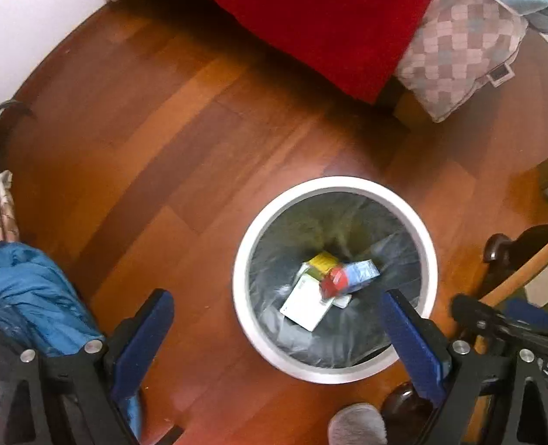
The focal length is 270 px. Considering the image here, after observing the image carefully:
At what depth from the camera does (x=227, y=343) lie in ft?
1.734

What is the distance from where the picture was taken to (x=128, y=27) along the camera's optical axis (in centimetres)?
78.0

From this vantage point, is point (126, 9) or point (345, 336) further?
point (126, 9)

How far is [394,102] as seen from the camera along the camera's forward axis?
1.986 feet

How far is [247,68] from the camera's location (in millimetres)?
682

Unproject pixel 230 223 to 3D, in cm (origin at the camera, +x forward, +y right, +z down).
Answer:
(58.6, -9.6, 0.3)

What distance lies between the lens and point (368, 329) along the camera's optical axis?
1.152ft

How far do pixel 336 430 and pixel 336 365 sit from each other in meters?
0.312

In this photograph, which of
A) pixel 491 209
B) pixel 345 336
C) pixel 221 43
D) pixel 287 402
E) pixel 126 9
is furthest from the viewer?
pixel 126 9

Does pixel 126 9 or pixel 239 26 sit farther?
pixel 126 9

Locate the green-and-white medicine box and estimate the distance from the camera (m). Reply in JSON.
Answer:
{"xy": [305, 304], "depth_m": 0.446}

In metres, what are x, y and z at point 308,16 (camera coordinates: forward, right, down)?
(0.443, 0.074, -0.441)

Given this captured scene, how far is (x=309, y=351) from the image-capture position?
0.333 meters

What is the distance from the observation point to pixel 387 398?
1.576ft

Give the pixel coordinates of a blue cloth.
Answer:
(29, 303)

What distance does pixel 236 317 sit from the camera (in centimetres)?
54.1

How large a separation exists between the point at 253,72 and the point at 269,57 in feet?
0.265

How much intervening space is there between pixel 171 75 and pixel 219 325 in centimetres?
72.3

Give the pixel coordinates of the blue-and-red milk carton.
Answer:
[349, 276]

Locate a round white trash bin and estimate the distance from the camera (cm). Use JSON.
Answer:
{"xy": [424, 233], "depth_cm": 29.0}

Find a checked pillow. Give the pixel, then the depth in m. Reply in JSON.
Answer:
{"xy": [460, 50], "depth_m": 0.287}

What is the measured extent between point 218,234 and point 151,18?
976mm
